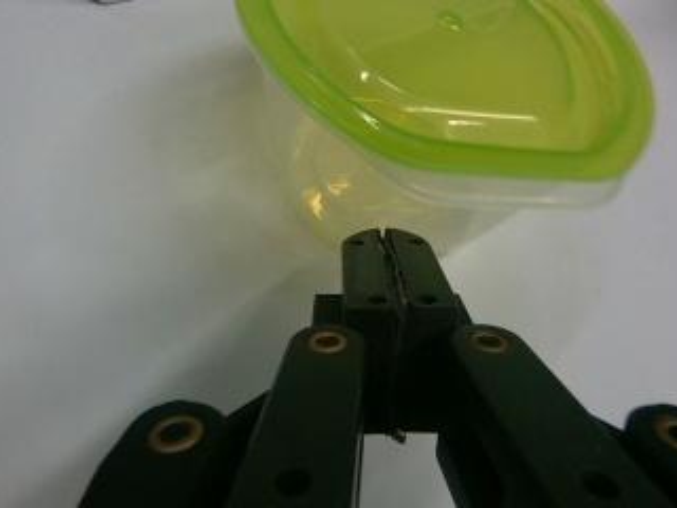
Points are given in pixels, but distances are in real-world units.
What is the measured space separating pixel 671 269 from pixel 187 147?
182mm

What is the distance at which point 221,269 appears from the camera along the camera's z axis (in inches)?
5.20

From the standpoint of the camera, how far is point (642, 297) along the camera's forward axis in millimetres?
163

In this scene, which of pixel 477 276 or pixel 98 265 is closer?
pixel 98 265

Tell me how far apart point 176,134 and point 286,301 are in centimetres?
6.9

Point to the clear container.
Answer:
[419, 200]

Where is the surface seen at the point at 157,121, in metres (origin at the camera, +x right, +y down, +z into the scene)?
(-0.060, -0.044, 0.153)

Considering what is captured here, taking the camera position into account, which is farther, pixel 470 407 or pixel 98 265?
pixel 98 265

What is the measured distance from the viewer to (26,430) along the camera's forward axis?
0.337ft

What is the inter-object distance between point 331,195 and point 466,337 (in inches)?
3.35

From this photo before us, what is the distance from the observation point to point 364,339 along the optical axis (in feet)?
0.257

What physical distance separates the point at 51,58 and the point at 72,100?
0.83 inches

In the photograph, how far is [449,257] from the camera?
0.499 ft

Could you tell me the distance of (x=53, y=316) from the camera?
0.116m

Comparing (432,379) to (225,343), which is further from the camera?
(225,343)

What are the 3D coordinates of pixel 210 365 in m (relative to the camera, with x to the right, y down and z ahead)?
(-0.033, 0.029, 0.119)

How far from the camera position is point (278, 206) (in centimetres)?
14.7

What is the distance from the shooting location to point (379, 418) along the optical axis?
0.262 ft
